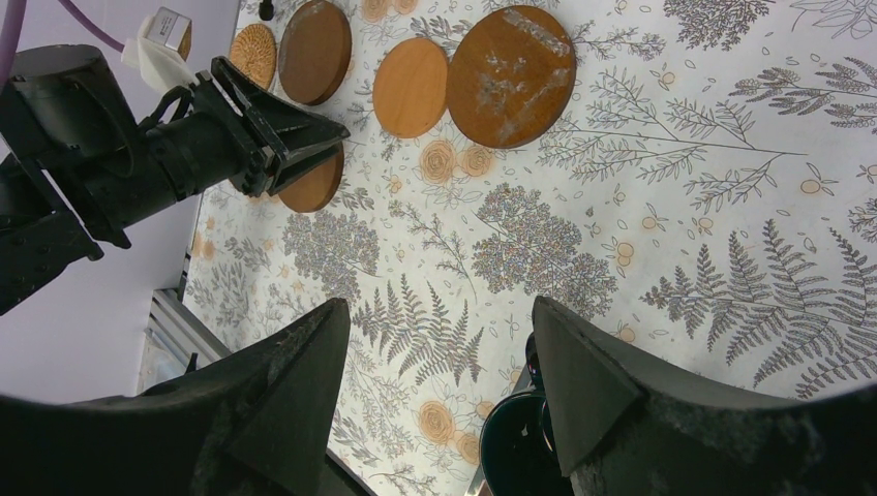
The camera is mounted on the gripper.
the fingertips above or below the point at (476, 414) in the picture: above
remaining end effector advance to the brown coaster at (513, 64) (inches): 9.9
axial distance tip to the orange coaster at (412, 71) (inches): 12.1
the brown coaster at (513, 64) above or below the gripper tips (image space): above
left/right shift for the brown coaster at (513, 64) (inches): 2.2 to the right
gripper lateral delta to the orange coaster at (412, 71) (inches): 1.1 to the left
